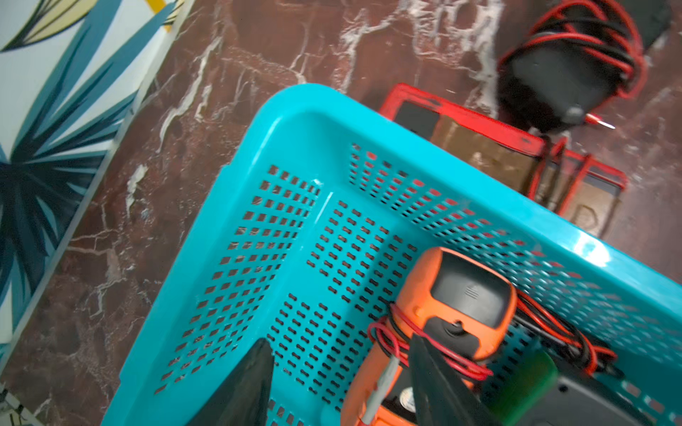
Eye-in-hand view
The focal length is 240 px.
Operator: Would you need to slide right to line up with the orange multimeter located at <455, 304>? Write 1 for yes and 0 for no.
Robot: 1
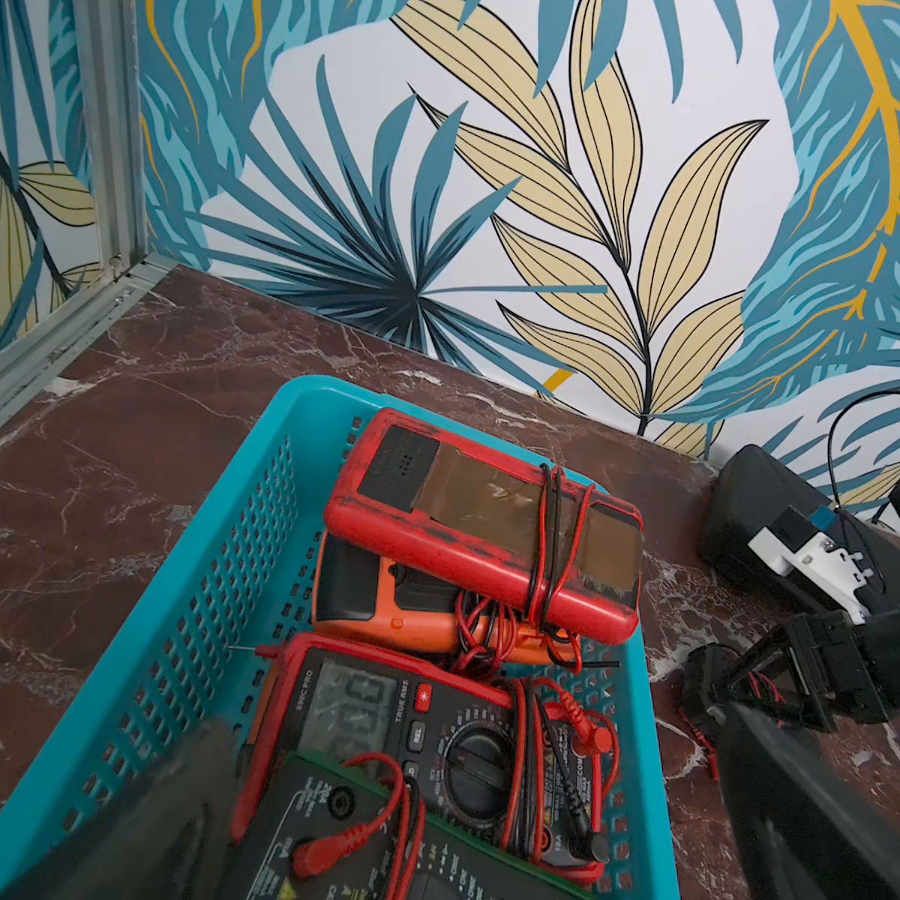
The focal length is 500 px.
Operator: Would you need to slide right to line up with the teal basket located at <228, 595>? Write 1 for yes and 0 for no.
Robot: 0
